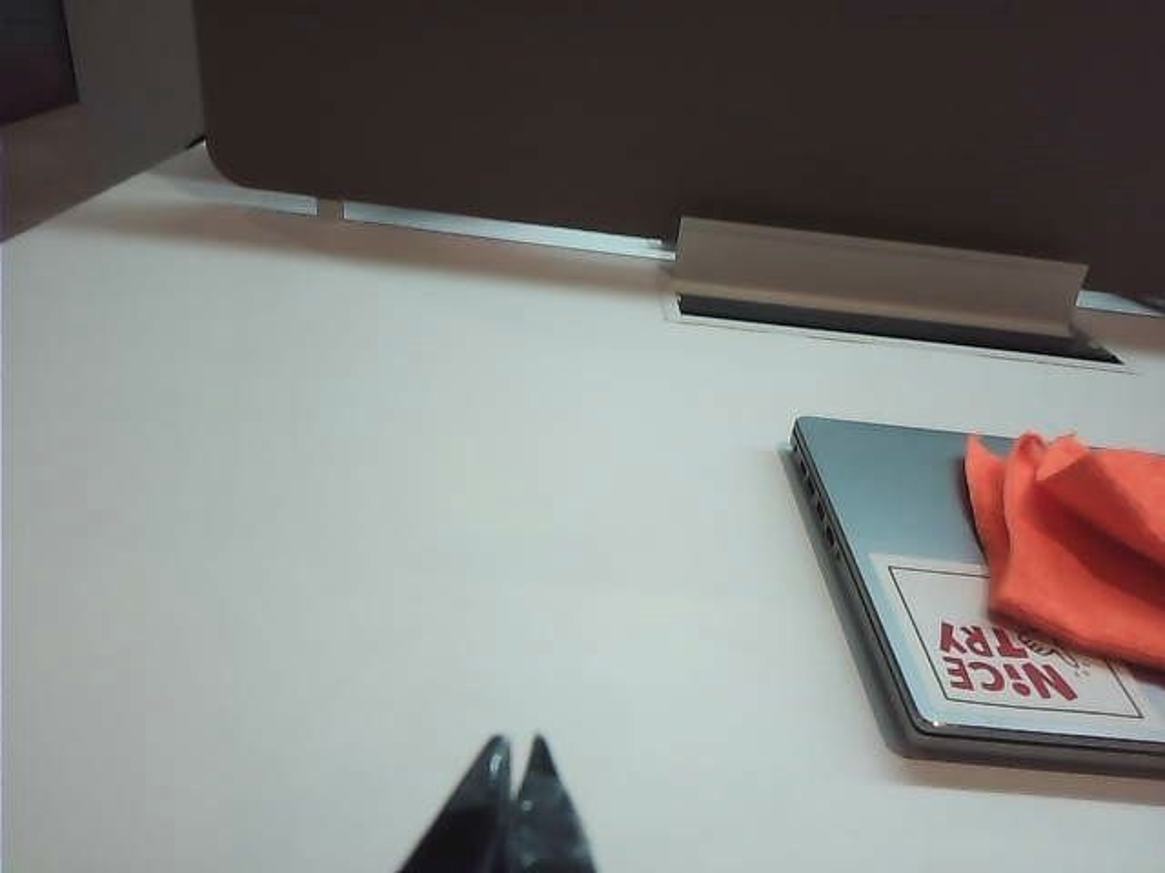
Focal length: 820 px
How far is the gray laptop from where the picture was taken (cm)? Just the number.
32

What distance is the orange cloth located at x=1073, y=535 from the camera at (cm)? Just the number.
38

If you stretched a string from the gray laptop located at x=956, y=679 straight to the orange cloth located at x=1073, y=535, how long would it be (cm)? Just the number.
11

